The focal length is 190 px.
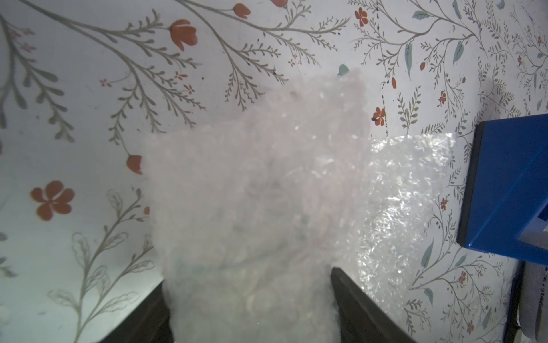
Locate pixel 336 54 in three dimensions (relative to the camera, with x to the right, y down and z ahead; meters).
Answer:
(0.059, -0.086, 0.152)

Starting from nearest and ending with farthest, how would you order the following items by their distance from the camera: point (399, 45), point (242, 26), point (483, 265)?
point (242, 26) → point (399, 45) → point (483, 265)

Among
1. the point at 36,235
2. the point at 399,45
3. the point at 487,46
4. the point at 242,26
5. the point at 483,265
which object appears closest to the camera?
the point at 36,235

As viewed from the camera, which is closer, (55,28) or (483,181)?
(55,28)

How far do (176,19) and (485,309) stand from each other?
1.521 feet

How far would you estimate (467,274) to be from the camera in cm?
24.3

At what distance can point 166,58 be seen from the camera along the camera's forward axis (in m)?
0.11

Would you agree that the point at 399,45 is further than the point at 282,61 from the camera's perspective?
Yes

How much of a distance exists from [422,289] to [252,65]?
0.28 m

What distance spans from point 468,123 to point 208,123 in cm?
30.3

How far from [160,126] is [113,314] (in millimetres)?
96

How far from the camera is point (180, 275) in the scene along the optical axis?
107mm

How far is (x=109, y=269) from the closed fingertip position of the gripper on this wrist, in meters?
0.08

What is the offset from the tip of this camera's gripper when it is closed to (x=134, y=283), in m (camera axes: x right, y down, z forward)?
(-0.068, 0.006, 0.007)

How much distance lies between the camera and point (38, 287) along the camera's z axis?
3.50 inches

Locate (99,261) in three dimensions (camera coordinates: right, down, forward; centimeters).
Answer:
(-8.2, 4.4, 9.7)

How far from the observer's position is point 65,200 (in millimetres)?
92

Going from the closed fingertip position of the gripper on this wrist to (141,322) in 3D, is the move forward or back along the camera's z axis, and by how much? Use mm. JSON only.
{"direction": "back", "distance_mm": 32}

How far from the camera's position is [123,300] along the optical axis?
0.331 feet

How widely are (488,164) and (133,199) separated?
0.37 metres

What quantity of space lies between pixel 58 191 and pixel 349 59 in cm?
20.5

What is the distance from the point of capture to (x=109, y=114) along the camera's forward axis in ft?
0.32

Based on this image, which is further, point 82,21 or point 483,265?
point 483,265

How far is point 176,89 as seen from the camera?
110 millimetres

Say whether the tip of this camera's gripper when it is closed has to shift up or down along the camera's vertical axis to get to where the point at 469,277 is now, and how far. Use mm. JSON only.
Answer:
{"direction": "down", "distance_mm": 78}

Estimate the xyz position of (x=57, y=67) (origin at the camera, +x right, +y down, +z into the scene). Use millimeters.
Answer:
(-96, -45, 89)

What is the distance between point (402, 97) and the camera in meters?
0.18
